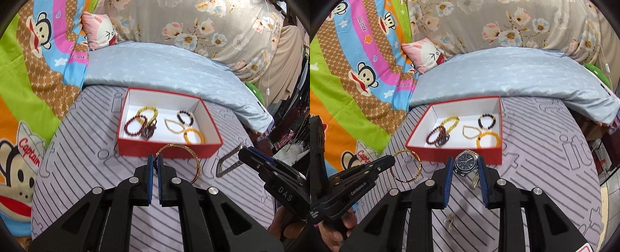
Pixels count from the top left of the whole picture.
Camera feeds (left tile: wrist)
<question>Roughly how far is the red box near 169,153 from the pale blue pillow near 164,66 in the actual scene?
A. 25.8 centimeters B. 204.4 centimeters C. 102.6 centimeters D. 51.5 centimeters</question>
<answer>D</answer>
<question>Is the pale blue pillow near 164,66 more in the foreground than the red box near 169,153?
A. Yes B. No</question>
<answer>B</answer>
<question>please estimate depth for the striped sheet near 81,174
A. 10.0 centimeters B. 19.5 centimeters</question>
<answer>B</answer>
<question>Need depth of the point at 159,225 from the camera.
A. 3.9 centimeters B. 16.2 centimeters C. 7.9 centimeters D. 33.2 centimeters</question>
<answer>B</answer>
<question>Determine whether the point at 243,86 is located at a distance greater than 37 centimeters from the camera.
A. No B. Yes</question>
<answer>B</answer>
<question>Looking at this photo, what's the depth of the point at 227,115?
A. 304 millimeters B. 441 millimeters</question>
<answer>B</answer>
